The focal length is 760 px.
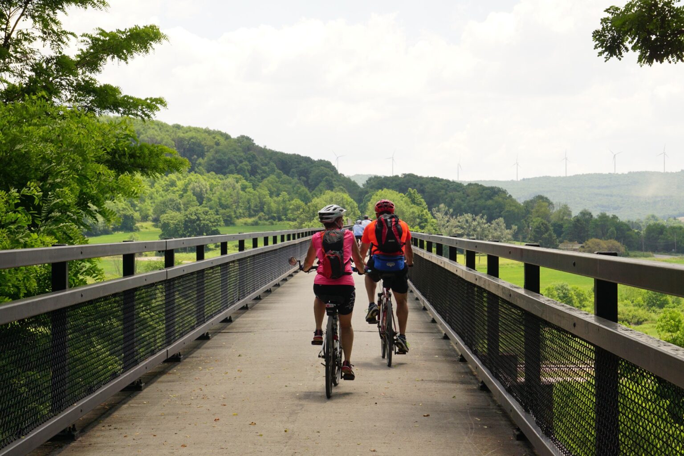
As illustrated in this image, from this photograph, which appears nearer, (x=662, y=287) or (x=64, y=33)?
(x=662, y=287)

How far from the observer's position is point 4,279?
1047 centimetres

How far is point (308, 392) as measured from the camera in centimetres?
652

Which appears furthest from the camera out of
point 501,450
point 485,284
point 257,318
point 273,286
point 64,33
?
point 64,33

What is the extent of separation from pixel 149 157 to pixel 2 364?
2786 cm

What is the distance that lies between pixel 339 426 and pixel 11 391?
2.21m

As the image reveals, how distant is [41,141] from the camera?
57.1 feet

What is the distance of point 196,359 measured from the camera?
8.15m

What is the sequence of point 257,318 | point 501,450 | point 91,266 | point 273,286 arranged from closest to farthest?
point 501,450 → point 257,318 → point 91,266 → point 273,286

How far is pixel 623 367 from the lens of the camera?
3309mm

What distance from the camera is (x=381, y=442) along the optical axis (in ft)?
16.3

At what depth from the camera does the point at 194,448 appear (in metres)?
4.79

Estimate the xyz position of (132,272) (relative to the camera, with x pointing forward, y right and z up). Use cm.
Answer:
(652, -179, -38)

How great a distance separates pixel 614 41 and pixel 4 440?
27.0 metres

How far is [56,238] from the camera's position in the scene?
46.6ft

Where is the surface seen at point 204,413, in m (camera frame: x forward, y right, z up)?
(5.73, -1.03, -1.39)

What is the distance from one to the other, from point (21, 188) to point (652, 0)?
68.1ft

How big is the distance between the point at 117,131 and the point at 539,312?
72.6 feet

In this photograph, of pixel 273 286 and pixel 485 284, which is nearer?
pixel 485 284

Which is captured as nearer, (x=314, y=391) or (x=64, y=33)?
(x=314, y=391)

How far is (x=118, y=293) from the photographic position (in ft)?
20.2

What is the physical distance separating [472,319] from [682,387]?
16.3 feet

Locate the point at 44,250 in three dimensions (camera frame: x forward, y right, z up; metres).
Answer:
(4.50, -1.75, -0.13)
